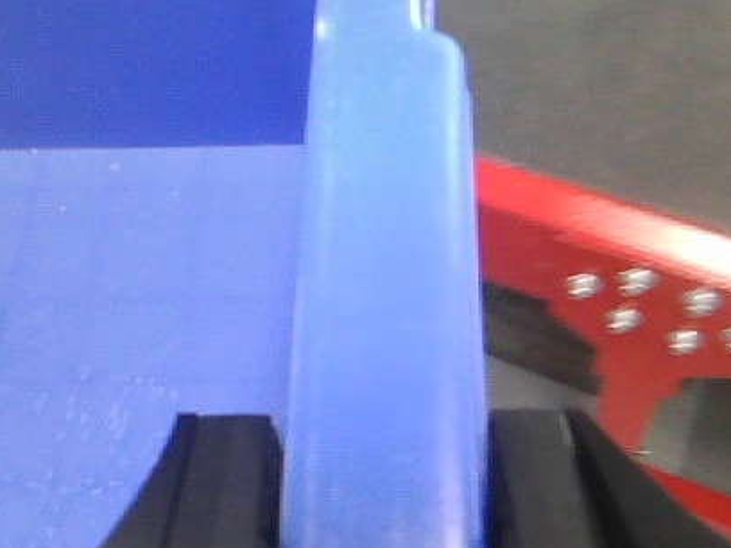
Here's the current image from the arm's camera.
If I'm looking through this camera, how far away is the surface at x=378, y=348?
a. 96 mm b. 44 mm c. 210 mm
a
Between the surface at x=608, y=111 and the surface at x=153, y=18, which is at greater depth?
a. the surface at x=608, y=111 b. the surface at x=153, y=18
a
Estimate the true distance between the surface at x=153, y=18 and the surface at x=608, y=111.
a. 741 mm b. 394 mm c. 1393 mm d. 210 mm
b
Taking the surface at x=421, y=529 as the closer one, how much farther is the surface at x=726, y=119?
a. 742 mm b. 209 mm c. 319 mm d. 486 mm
d
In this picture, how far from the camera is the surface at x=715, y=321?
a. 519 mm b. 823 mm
a
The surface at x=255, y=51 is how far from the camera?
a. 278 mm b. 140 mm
a
